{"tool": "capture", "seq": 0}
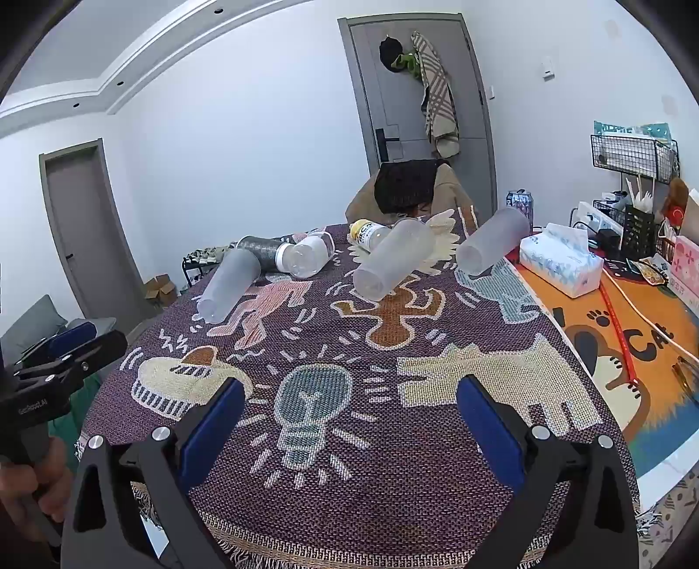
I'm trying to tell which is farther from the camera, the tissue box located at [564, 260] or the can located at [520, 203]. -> the can
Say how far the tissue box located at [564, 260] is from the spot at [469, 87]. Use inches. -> roughly 69.6 inches
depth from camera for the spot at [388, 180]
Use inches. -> roughly 42.4 inches
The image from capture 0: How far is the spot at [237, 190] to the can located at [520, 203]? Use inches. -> roughly 77.6 inches
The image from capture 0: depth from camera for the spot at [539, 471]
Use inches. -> roughly 1.8 inches
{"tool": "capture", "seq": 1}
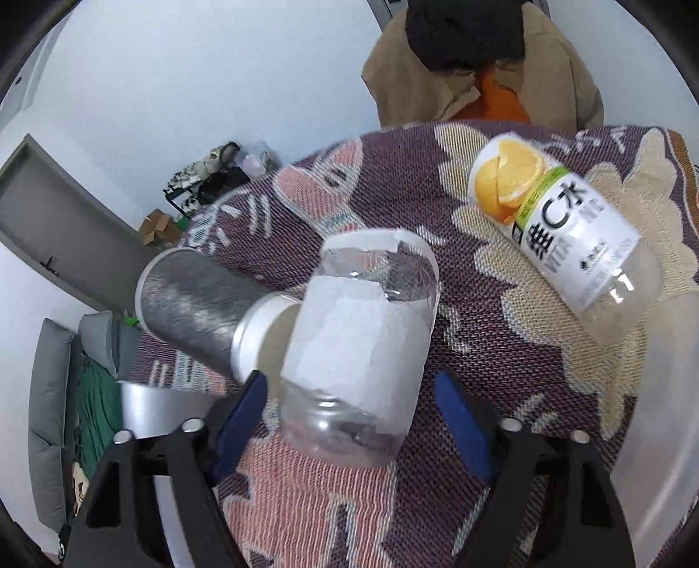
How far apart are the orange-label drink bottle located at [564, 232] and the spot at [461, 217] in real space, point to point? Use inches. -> roughly 3.7 inches
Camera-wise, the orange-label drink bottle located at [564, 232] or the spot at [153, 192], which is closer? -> the orange-label drink bottle located at [564, 232]
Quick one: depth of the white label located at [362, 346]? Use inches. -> roughly 4.0 inches
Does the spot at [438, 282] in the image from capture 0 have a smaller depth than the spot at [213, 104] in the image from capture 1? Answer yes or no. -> yes
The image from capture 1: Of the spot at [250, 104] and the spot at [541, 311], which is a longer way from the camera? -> the spot at [250, 104]
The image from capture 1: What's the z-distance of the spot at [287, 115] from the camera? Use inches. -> roughly 48.4 inches
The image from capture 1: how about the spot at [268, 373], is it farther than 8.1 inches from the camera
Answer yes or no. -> no
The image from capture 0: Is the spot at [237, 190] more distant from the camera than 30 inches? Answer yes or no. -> yes
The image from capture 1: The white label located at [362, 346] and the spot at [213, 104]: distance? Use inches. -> roughly 67.2 inches
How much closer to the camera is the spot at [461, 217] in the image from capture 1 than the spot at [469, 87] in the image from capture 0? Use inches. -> 42.6 inches
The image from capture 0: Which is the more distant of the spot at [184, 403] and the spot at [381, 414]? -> the spot at [184, 403]
